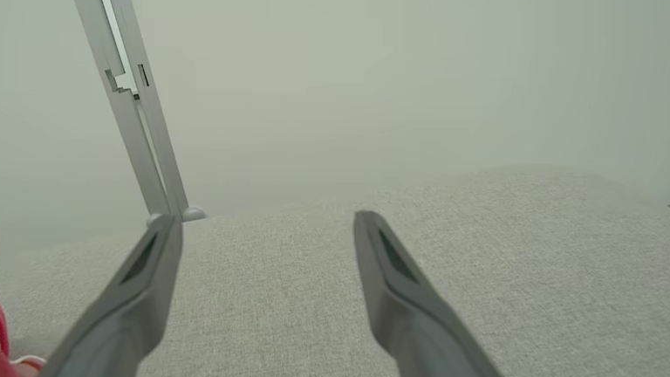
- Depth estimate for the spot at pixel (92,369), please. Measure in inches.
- 2.5 inches.
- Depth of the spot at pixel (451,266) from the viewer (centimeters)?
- 34.1 centimeters.
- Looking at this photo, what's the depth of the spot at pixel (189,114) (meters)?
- 0.677 meters.
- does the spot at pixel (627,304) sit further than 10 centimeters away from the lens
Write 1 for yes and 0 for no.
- 1
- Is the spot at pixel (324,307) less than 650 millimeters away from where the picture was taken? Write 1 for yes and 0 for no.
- 1
